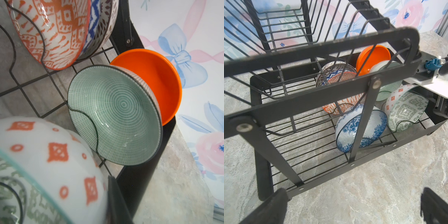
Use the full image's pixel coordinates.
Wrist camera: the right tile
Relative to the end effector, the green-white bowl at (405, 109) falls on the right.
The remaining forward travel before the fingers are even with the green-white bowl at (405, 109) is 264 millimetres.
